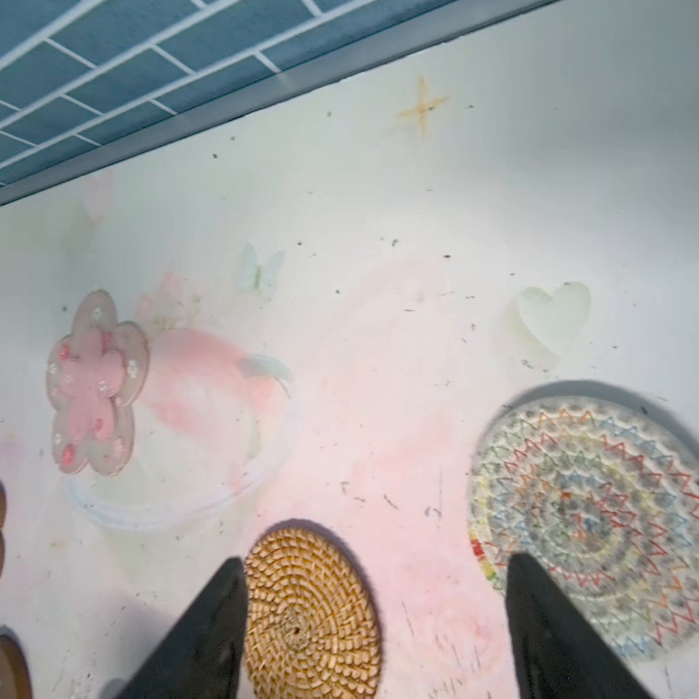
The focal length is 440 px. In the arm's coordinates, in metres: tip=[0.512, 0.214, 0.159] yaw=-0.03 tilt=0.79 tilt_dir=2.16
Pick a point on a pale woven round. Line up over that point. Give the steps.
Pale woven round: at (592, 494)
Going straight down, the gripper lands at: (512, 478)
Gap right in the image ~ 0.034 m
Gap up in the image ~ -0.003 m
Image right, in the arm's axes = (cos(yaw), sin(yaw)) = (cos(-0.03), sin(-0.03)) = (1.000, -0.030)
Image up, in the arm's axes = (-sin(yaw), cos(yaw)) = (0.030, 1.000)
Move = gap right * image right + gap up * image up = 0.034 * (1.000, -0.030) + (-0.003) * (0.030, 1.000) = (0.034, -0.004) m
New position = tip + move = (0.512, 0.214) + (0.034, -0.004) = (0.546, 0.210) m
Length of the move = sqrt(0.034**2 + (-0.004)**2) = 0.034 m
Lined up before moving (within 0.02 m)? 0.034 >= 0.02, so no
